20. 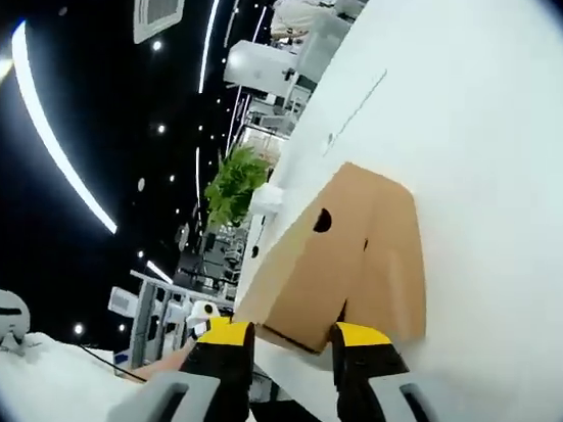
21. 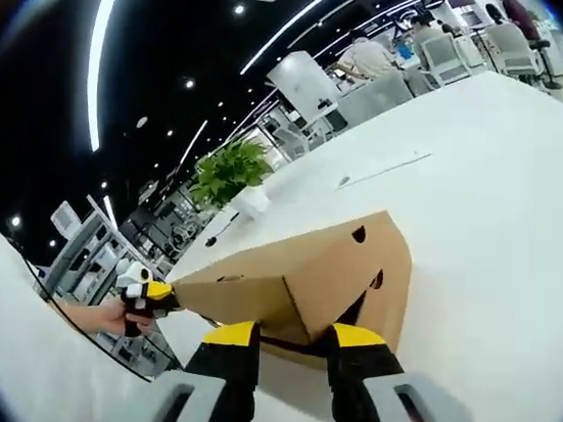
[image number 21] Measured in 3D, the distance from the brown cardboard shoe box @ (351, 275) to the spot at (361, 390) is 7.7 cm.
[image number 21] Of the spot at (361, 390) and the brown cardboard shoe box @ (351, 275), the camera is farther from the brown cardboard shoe box @ (351, 275).
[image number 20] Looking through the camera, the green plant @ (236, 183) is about 85.0 cm away.
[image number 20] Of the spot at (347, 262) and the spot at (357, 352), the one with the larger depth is the spot at (347, 262).
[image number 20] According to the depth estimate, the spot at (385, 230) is 15.9 cm from the camera.
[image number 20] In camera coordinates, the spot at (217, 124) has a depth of 593.3 cm.
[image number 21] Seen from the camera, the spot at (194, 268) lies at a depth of 103.0 cm.
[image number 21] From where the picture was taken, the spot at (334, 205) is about 51.3 cm away.
